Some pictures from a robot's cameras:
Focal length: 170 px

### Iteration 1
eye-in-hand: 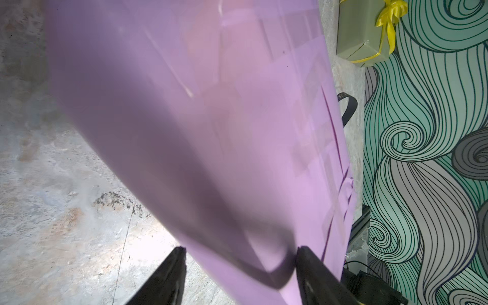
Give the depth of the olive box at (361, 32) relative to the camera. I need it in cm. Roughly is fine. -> ~35 cm

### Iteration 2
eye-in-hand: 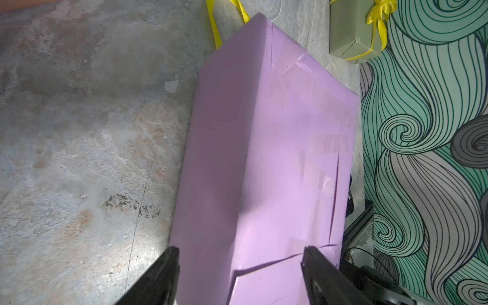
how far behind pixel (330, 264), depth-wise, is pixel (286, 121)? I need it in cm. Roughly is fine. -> ~6 cm
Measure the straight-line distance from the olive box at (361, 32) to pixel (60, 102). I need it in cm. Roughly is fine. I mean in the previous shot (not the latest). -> ~49 cm
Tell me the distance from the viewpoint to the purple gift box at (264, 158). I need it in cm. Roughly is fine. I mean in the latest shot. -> ~12 cm
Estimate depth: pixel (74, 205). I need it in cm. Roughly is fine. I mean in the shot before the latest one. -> ~16 cm
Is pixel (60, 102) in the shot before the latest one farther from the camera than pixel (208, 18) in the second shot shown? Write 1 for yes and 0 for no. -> 0
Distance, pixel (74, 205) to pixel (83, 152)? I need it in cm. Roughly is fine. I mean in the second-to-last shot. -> ~5 cm
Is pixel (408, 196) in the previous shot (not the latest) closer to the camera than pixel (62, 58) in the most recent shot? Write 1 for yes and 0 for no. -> 0
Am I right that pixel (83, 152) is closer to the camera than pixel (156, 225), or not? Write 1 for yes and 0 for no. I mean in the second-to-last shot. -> 1
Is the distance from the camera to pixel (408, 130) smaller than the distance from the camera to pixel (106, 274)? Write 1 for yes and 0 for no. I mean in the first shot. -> 0
